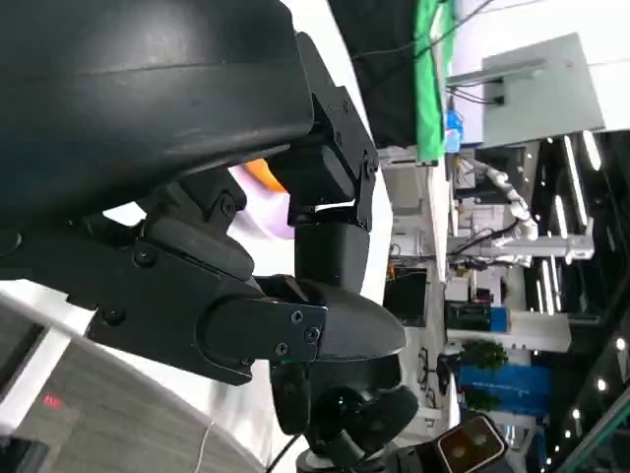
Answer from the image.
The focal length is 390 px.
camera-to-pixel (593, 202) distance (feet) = 13
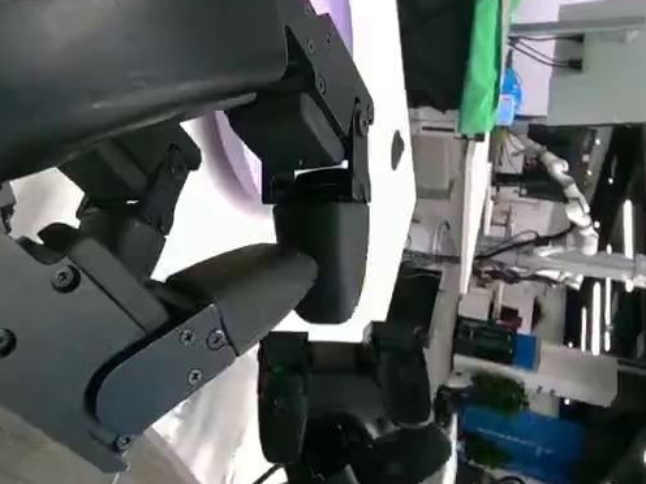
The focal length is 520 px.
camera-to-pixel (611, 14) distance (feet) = 5
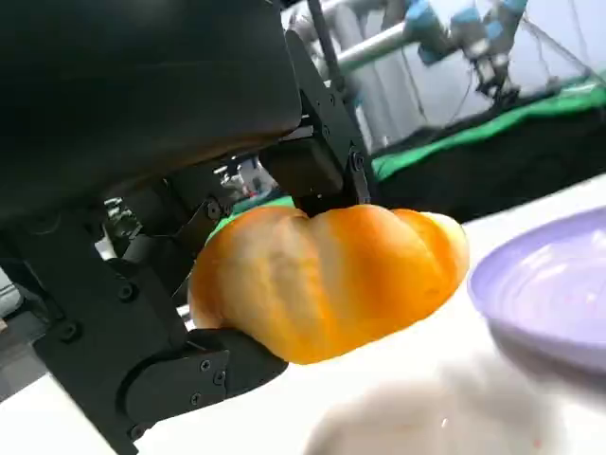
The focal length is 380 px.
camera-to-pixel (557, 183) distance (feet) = 2
